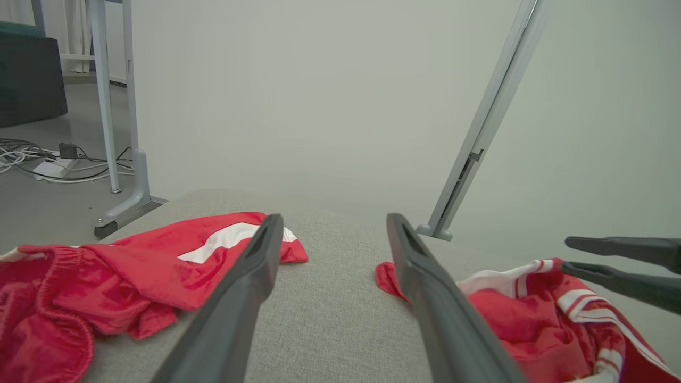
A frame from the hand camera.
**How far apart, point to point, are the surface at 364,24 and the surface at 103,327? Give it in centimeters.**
73.0 cm

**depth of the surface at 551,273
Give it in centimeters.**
24.8 cm

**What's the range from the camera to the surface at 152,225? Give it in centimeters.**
35.1 cm

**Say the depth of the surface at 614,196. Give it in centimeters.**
71.9 cm

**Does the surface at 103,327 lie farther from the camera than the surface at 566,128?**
No

